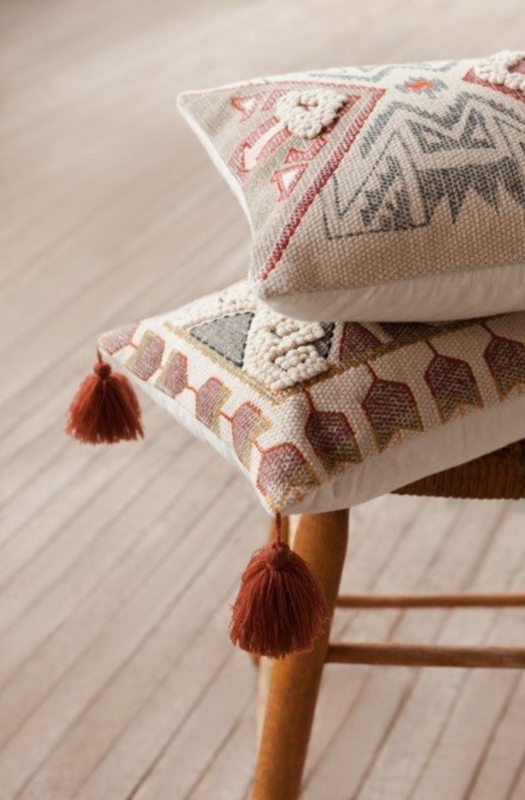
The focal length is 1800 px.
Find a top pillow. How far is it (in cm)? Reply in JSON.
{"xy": [378, 186], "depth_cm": 153.2}
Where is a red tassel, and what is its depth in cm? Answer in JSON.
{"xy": [278, 602], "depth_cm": 156.8}
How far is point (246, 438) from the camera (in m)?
1.598
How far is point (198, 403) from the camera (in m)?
1.669
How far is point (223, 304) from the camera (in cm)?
174.0
